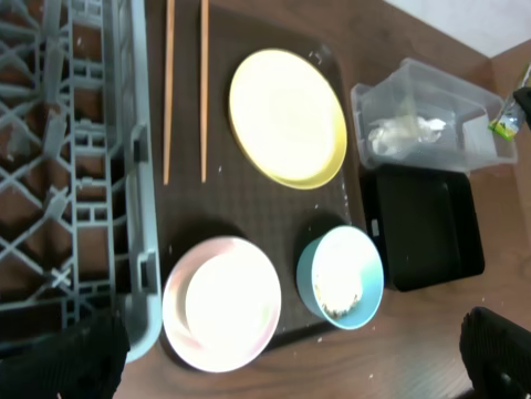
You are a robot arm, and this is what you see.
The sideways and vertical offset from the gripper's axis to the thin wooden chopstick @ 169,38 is 12.9 cm to the left and 5.9 cm up.
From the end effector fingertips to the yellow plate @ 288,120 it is 40.4 cm.
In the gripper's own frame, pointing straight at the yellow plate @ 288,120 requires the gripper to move down.
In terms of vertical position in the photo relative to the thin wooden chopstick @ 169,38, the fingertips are further down.
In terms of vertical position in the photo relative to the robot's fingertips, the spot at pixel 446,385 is further down.
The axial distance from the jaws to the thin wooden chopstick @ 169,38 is 35.1 cm.
